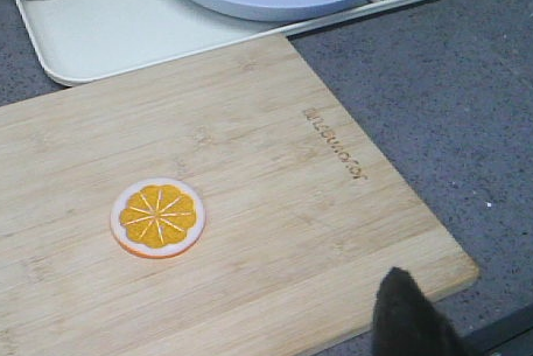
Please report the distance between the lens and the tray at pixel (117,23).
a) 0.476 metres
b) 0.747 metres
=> a
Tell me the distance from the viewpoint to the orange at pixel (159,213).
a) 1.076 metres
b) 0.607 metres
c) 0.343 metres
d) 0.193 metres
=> c
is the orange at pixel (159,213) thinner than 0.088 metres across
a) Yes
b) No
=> a
